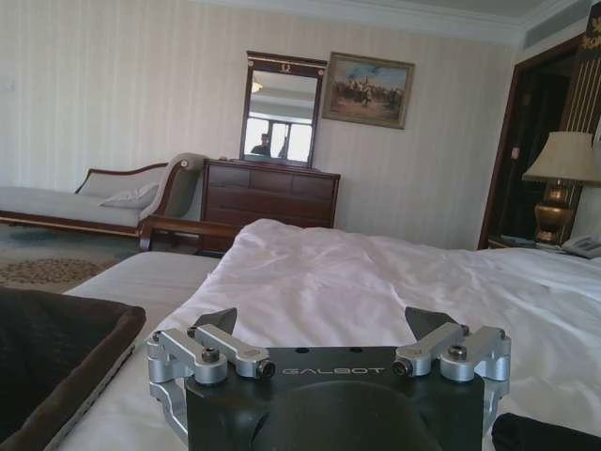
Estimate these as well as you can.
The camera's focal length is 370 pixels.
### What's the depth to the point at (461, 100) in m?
3.50 m

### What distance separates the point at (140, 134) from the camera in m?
3.46 m

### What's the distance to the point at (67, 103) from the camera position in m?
3.38 m

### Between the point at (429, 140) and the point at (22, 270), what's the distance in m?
3.46 m

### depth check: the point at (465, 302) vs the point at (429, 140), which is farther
The point at (429, 140)

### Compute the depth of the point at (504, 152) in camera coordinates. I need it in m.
3.45 m

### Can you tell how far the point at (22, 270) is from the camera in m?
2.40 m

